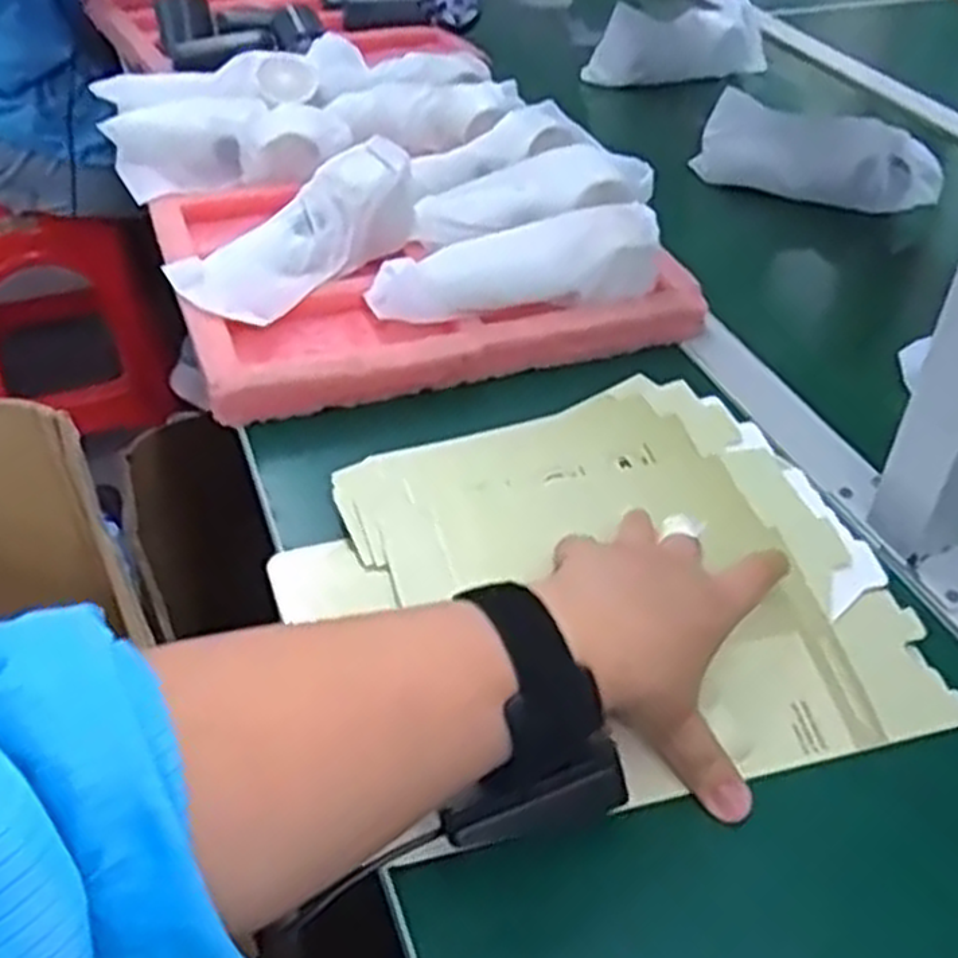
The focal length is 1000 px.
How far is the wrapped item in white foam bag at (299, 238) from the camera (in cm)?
67.7
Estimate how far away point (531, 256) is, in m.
0.636
